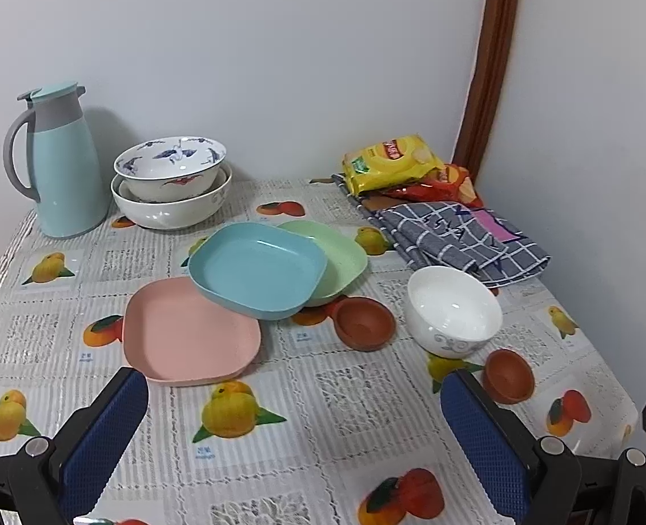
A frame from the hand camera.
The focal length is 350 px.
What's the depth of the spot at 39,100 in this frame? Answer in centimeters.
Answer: ~32.4 cm
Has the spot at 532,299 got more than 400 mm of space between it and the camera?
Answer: yep
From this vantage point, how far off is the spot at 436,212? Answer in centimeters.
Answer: ~56.5 cm
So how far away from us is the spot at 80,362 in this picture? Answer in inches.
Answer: ~11.7 in
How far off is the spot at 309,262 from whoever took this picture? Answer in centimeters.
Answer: ~41.1 cm
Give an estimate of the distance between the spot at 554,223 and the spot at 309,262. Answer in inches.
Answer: ~21.6 in
